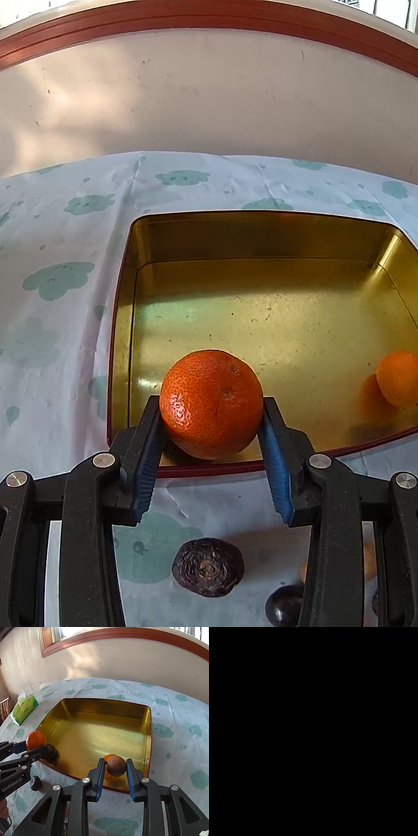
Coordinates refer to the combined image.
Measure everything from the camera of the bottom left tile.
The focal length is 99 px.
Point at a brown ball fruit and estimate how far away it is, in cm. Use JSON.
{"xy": [116, 766], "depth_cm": 10.5}
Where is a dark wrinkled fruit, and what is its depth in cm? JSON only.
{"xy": [51, 750], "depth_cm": 17.7}
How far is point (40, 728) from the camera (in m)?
0.183
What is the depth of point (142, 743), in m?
0.203
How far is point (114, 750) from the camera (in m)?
0.195
